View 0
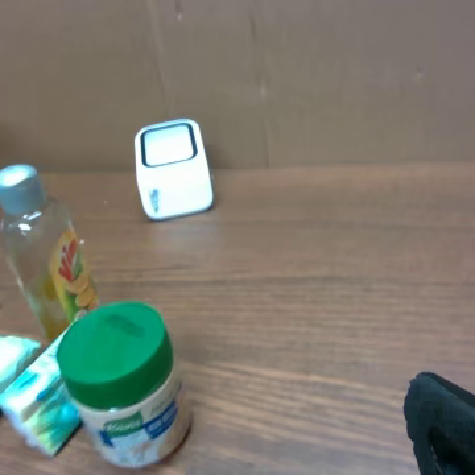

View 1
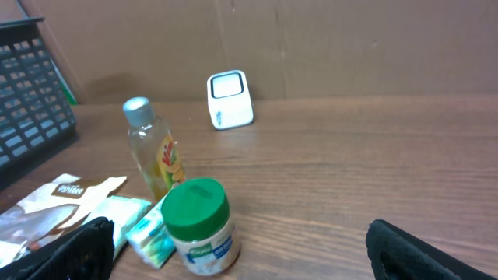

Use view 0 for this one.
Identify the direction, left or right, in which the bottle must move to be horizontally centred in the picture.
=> right
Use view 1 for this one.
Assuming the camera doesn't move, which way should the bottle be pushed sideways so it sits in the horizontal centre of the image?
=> right
